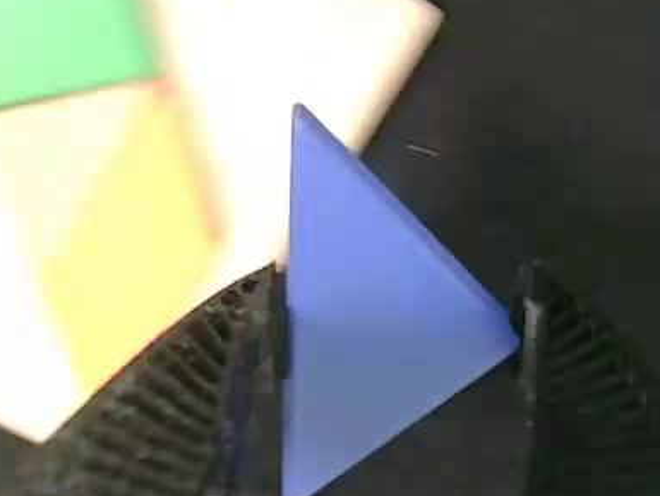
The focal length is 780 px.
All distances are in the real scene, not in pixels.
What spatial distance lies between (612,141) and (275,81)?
69 millimetres

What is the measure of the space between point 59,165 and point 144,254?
2.4 centimetres

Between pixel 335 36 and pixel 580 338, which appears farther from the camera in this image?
pixel 335 36

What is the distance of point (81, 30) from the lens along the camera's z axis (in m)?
0.143

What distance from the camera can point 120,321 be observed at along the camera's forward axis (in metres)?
0.165

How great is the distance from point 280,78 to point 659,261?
0.090m

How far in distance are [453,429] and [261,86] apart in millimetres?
90

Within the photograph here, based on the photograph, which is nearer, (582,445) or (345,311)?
(582,445)

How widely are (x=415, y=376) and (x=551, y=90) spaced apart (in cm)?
6.5

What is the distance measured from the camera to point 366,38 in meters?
0.148

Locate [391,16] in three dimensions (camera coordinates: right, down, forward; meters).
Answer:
(0.012, -0.044, 0.146)

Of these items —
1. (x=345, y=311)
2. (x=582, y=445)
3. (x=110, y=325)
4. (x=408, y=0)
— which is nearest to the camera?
(x=582, y=445)

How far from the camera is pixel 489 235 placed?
16.4 cm

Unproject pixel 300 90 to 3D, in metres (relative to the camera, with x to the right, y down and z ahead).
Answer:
(-0.006, -0.031, 0.151)

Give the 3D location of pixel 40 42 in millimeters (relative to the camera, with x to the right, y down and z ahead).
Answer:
(-53, -38, 144)

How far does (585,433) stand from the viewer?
9.5 cm

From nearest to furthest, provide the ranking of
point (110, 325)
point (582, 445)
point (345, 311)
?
1. point (582, 445)
2. point (345, 311)
3. point (110, 325)

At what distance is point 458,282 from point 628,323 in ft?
0.231

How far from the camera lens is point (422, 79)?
0.494ft

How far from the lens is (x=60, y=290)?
162 mm

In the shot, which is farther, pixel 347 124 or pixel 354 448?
pixel 347 124

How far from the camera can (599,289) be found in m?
0.169

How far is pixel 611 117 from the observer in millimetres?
154
